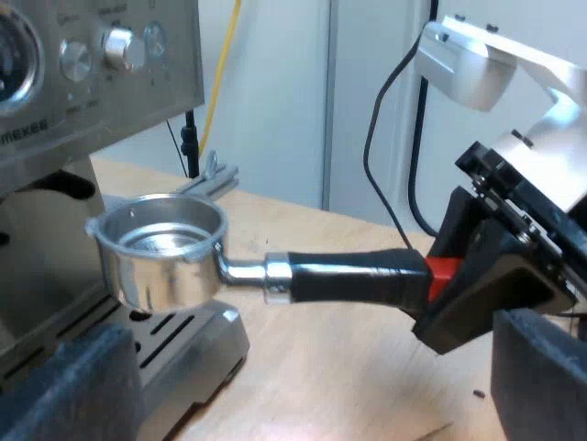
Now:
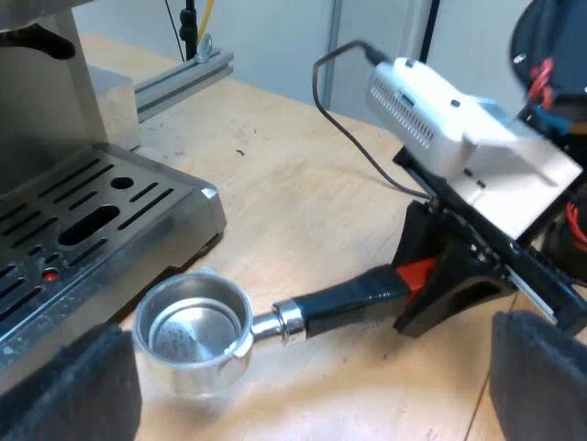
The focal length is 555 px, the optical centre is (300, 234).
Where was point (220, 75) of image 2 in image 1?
[227, 189]
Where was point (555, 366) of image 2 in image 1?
on the gripper
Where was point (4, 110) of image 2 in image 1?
[19, 253]
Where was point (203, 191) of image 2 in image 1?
[225, 314]
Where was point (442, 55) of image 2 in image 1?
[435, 146]
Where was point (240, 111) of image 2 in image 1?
[250, 222]
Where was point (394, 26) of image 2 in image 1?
[387, 123]
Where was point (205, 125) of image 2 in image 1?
hidden
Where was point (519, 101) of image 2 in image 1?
hidden
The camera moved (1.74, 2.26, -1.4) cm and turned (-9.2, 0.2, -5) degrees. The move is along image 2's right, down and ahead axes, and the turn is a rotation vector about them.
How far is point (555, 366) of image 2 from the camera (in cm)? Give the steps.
Match in image 1: it moves with the camera, so can't triangulate
Depth ~ 9.5 cm
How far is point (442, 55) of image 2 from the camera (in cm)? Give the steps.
Match in image 1: (435, 146)
Lens distortion: small
Without the rotation = (435, 146) rotated by (9.2, -0.2, 5) degrees = (449, 64)
Disparity in y = 64 - 55 = 9 px, too small to triangulate
Depth ~ 131.6 cm
